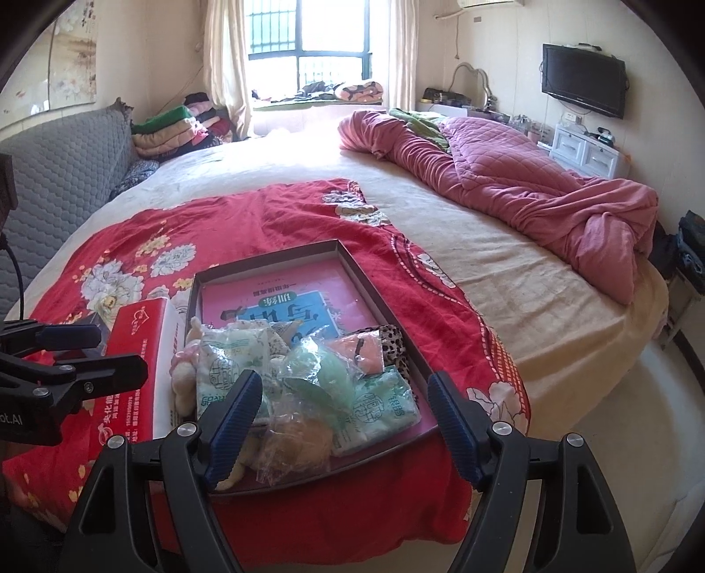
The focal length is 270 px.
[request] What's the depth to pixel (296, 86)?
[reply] About 2599 mm
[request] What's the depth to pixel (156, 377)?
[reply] About 173 mm
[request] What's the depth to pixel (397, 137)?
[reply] About 834 mm
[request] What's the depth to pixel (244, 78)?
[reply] About 1739 mm
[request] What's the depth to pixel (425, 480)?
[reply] About 189 mm
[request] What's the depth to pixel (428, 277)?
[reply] About 366 mm
